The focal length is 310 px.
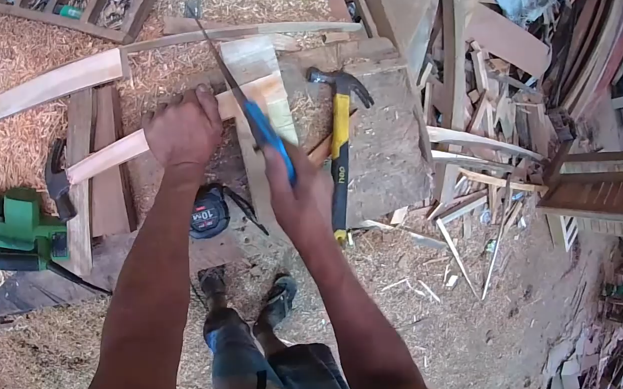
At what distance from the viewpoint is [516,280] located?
1638mm

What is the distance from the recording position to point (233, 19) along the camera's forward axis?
0.52m

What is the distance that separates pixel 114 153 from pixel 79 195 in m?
0.10

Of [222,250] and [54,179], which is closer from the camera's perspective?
[54,179]

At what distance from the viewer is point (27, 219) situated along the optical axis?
328mm

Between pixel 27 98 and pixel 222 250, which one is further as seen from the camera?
pixel 222 250

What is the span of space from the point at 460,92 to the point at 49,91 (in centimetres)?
112.5

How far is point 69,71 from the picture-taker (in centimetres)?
31.5

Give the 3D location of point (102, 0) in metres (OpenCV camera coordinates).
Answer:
(-0.349, -0.349, 0.363)

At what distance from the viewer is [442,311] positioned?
1.48 meters

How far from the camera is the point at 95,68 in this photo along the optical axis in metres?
0.33

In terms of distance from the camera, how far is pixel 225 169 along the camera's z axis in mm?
522

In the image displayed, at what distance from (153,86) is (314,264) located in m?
0.41

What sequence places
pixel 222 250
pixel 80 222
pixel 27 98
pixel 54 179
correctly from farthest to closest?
pixel 222 250 → pixel 80 222 → pixel 54 179 → pixel 27 98

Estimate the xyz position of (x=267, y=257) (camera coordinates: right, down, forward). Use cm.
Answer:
(-17.9, 26.2, 125.8)

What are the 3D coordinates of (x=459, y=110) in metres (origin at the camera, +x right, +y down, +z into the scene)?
(0.543, -0.295, 0.986)

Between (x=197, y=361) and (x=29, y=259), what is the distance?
1.06 meters

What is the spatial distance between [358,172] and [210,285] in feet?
2.84

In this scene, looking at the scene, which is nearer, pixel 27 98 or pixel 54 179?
pixel 27 98

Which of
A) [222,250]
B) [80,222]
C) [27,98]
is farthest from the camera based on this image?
[222,250]

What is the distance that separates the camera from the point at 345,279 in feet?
1.24

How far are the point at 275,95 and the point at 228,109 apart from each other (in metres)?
0.08

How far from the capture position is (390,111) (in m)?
0.60
